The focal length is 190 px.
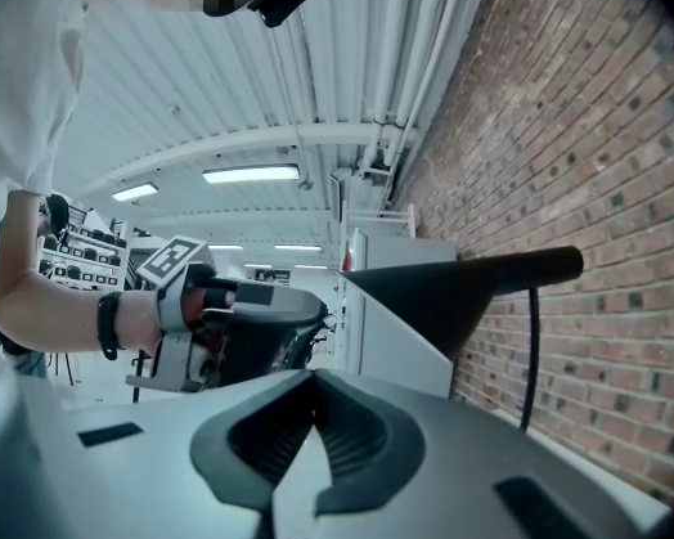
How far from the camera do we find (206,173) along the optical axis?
1.841 m

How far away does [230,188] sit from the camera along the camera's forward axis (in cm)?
277.6

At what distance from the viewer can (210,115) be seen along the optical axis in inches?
56.39

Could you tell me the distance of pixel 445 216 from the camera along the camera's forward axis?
1.197m

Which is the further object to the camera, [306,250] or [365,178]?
[306,250]

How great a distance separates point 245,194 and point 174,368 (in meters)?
3.517

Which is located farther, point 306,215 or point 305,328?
point 306,215

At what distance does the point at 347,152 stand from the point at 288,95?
97.1cm

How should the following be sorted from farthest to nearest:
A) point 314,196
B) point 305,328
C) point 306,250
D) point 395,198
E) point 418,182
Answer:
point 306,250 > point 314,196 > point 395,198 > point 418,182 > point 305,328

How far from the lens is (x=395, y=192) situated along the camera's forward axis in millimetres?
2397

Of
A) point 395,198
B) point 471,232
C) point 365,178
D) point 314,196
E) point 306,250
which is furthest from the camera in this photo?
point 306,250

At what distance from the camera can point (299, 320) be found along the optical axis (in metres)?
0.149

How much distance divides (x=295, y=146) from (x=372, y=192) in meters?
1.104

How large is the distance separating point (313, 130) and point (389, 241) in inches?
60.21

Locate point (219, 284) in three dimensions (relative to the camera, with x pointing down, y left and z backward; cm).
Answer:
(1.4, 10.5, -15.4)

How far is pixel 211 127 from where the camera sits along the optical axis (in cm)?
159.4

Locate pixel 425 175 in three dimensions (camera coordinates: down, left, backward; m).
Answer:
(-0.787, -0.756, -1.493)

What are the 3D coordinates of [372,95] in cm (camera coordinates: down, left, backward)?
(-155.0, -35.2, -139.1)

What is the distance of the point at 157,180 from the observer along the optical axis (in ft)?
7.438

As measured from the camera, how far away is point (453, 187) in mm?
1081

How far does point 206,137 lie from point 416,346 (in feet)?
9.229

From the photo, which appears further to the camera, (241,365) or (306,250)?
(306,250)

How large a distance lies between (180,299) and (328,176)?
283.1 cm
